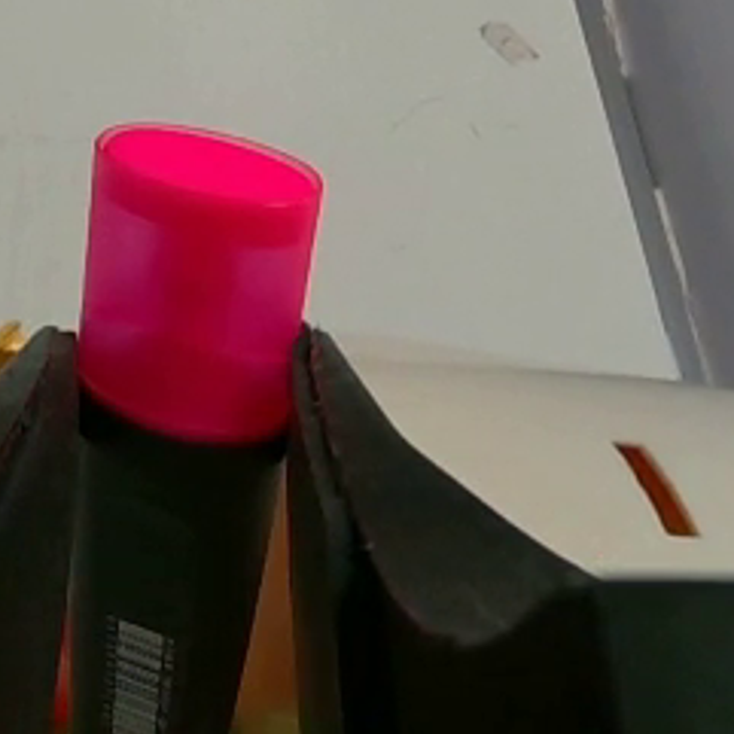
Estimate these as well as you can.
Please check if the pink cap's width goes beyond 1.3 centimetres. -> Yes.
